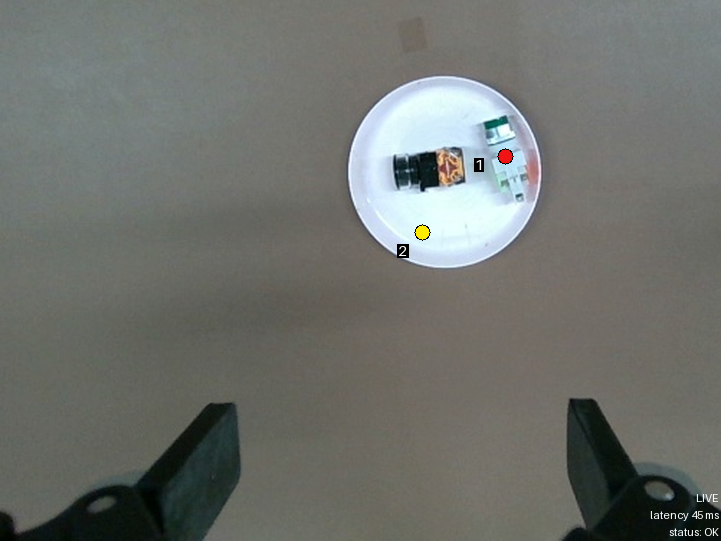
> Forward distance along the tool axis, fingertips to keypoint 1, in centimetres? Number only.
35.9
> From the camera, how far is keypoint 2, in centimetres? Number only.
55.9
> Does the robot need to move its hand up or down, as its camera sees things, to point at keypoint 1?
up
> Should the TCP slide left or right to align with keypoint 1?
right
